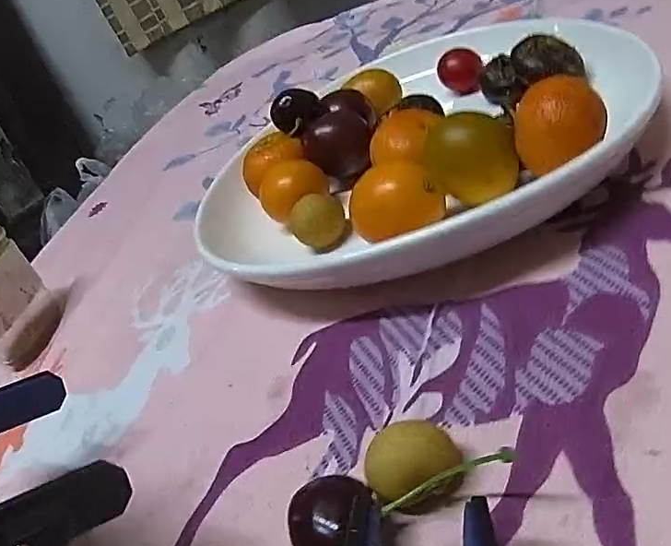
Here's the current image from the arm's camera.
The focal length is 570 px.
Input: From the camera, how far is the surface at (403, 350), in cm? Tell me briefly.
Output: It's 20.2 cm away.
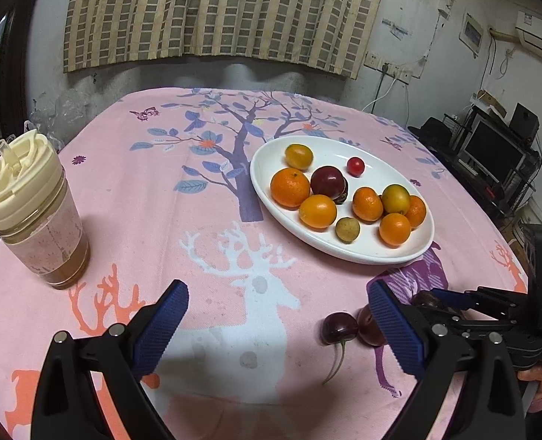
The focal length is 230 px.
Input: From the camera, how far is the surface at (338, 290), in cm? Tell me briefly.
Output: It's 19.9 cm away.
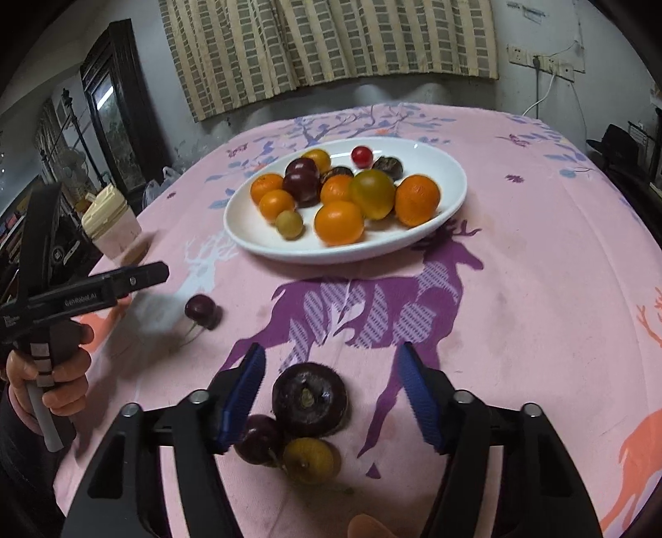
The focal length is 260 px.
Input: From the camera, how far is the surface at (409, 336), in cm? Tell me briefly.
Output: It's 15.2 cm away.
